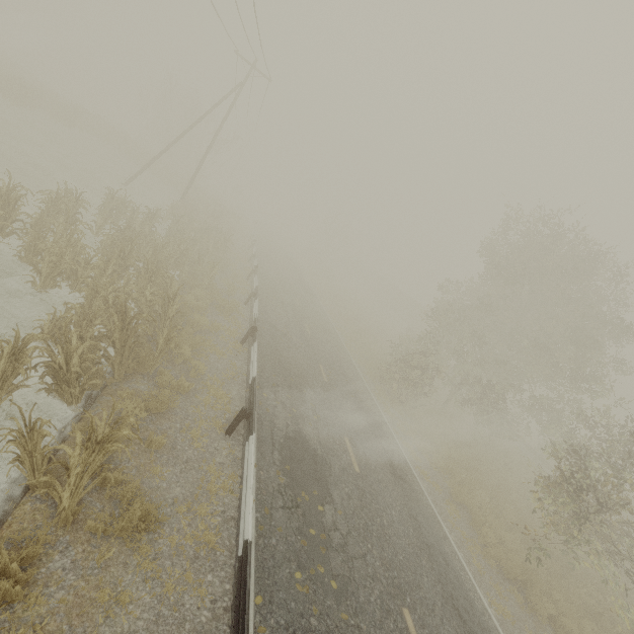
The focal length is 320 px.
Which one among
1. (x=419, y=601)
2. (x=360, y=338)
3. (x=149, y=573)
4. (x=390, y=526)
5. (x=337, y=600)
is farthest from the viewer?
(x=360, y=338)

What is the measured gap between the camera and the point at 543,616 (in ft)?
33.0

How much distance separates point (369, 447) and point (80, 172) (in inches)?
936

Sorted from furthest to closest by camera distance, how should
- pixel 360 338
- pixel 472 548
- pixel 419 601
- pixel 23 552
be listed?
pixel 360 338 > pixel 472 548 > pixel 419 601 > pixel 23 552

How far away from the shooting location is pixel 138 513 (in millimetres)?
4885

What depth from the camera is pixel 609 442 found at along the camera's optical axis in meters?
12.3

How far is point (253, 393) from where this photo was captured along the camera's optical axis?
29.7 ft

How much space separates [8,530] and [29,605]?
1.11m

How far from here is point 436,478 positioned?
1384 centimetres

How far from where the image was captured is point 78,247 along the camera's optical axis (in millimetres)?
9952

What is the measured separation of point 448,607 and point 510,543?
6.78 metres

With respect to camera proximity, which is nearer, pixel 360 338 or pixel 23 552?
pixel 23 552

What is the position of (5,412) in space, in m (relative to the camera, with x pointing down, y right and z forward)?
(1.79, -5.83, 6.09)

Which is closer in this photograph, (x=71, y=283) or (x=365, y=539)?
(x=365, y=539)

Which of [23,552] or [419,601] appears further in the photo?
[419,601]

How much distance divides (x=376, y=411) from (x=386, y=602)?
30.0 feet

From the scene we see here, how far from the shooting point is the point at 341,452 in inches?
410

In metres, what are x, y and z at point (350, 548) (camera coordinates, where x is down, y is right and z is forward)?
(5.21, 0.76, 7.26)

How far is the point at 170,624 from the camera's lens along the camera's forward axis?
450cm

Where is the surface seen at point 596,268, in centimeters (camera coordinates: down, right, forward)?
(-277, 1612, 1863)
